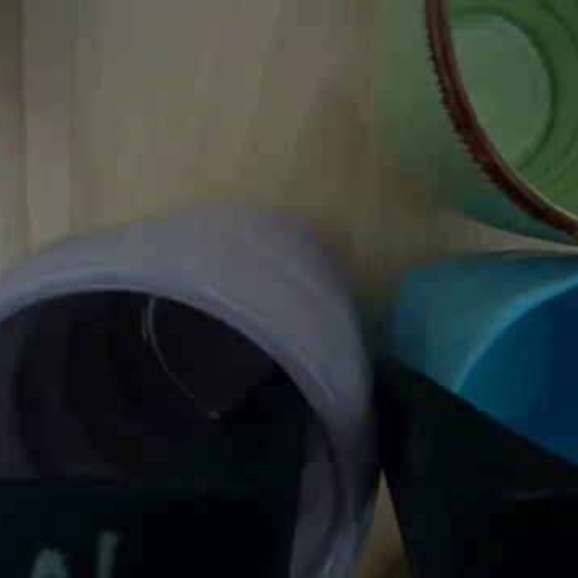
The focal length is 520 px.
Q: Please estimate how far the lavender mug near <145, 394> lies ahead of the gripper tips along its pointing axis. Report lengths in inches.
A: Still 1.6 in.
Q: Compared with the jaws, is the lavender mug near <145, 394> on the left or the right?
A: Left!
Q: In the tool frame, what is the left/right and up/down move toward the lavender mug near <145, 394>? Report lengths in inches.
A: Move the gripper 2.3 in left and 1.1 in down.
